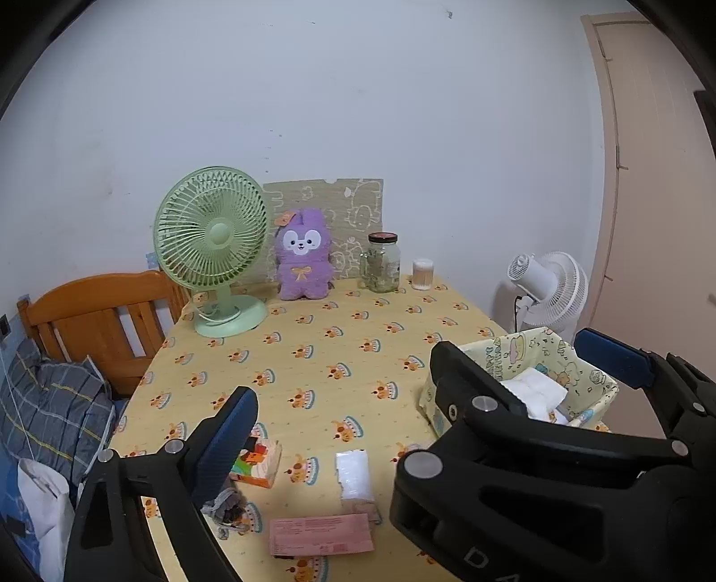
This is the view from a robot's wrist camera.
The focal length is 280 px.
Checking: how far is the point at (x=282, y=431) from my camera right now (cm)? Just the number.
31.0

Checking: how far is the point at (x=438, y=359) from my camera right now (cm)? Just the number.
10.5

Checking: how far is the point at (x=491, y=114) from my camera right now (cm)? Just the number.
62.3

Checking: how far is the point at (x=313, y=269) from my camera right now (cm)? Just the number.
62.6

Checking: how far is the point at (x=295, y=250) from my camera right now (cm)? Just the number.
61.4

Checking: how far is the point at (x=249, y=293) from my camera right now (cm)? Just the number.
67.7

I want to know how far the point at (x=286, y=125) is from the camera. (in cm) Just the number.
54.9

